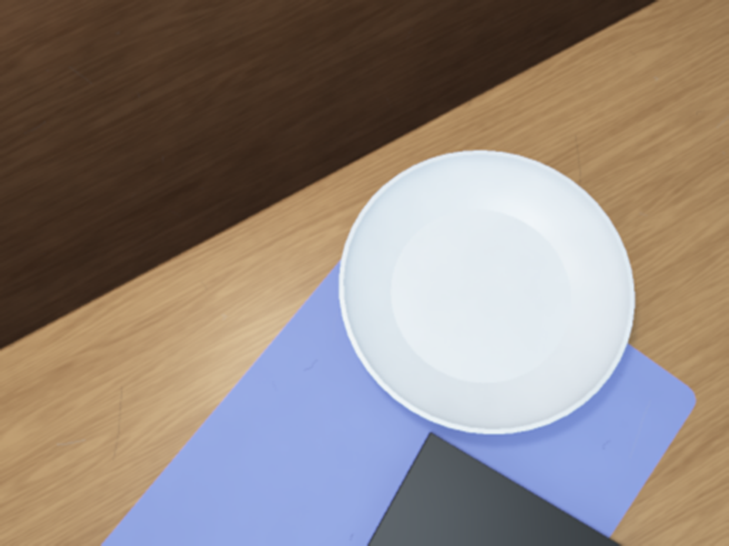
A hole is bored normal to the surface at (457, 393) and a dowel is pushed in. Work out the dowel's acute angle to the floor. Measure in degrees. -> 63 degrees.
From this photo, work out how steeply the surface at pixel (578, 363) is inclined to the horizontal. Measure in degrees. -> 30 degrees.
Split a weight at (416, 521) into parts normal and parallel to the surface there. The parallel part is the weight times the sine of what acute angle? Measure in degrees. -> 0 degrees.
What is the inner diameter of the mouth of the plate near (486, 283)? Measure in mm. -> 190 mm.
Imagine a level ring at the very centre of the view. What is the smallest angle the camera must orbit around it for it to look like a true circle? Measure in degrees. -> 17 degrees.
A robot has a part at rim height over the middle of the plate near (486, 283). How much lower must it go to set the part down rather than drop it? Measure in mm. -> 23 mm.
